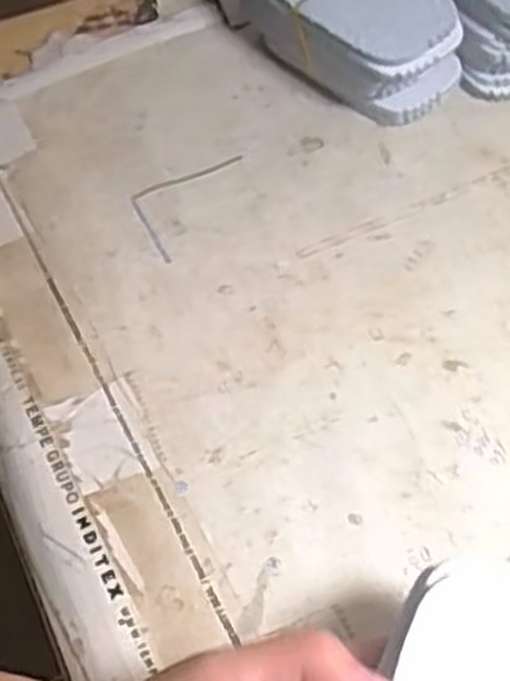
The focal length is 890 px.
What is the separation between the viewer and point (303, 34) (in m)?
0.431

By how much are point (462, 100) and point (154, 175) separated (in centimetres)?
16.1

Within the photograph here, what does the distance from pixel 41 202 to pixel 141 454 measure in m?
0.145

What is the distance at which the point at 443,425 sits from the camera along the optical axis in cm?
35.9

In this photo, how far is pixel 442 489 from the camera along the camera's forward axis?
1.130ft

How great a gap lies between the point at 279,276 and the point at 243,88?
0.392ft

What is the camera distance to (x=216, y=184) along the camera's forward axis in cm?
43.2

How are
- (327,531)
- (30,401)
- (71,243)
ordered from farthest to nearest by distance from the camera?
(71,243) > (30,401) > (327,531)

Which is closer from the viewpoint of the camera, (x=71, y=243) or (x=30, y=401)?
(x=30, y=401)

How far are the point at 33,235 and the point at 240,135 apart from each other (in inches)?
4.47

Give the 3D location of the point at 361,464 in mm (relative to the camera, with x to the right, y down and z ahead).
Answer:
(42, 49, 352)

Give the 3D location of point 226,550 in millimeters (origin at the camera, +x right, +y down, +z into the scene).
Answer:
(-11, 78, 333)

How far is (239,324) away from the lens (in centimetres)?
38.7

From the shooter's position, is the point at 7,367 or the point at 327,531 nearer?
the point at 327,531

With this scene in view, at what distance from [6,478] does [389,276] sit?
18.5 cm

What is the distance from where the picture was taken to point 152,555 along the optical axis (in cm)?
33.2

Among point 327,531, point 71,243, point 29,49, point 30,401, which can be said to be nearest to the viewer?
point 327,531

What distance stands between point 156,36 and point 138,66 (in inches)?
0.98

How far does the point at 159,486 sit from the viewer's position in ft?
1.143

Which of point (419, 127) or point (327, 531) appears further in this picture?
point (419, 127)

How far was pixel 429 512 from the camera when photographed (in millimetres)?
340

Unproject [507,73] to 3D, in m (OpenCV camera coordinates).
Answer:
(0.125, -0.132, 0.442)

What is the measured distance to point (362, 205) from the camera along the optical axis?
1.384 feet
